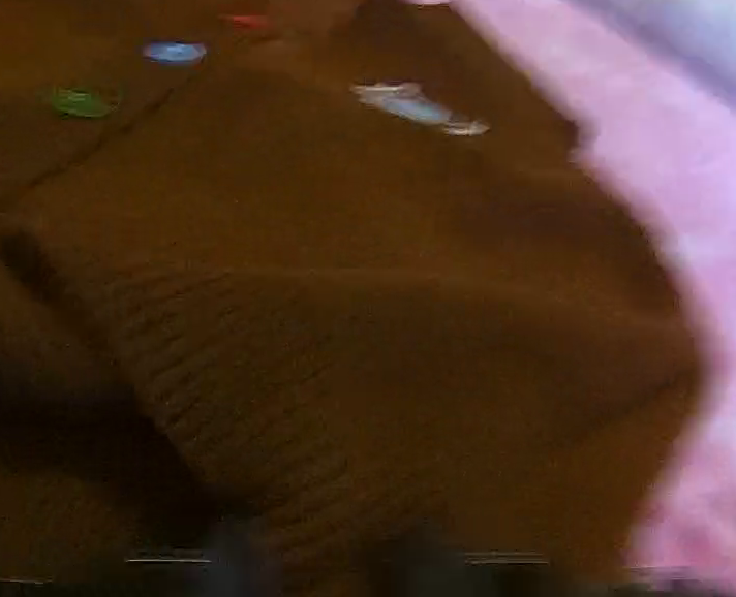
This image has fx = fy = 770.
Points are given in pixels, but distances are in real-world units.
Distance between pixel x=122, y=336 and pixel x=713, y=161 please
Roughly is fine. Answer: A straight line from pixel x=122, y=336 to pixel x=713, y=161 would be 46 centimeters long.
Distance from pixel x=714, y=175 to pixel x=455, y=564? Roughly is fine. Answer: A straight line from pixel x=455, y=564 to pixel x=714, y=175 would be 45 centimeters long.
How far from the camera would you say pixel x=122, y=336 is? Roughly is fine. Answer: From the viewpoint of this photo, pixel x=122, y=336 is 13 centimeters away.
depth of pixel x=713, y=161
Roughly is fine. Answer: Pixel x=713, y=161 is at a depth of 49 centimeters.
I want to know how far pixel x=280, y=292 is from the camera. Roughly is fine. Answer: The distance from the camera to pixel x=280, y=292 is 15 centimeters.
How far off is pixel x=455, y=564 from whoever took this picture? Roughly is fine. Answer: The distance from the camera to pixel x=455, y=564 comes out to 10 centimeters.
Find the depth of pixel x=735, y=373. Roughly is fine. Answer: The depth of pixel x=735, y=373 is 27 centimeters.
